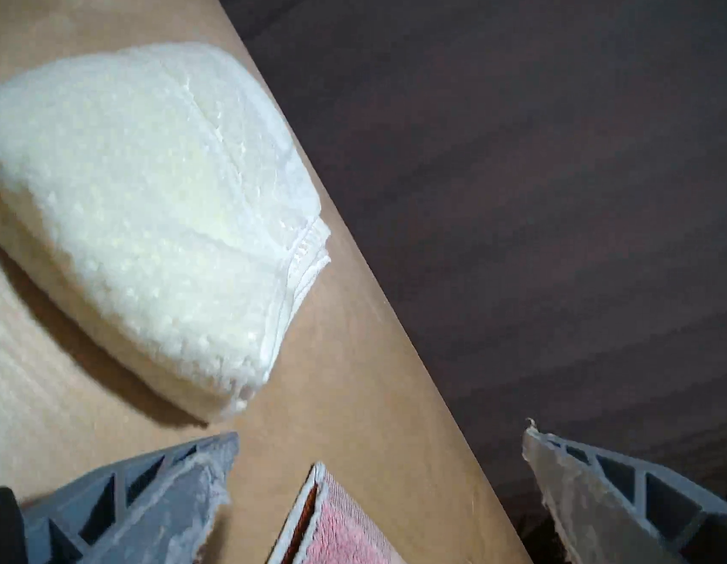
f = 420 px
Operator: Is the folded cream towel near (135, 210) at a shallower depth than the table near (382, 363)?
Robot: Yes.
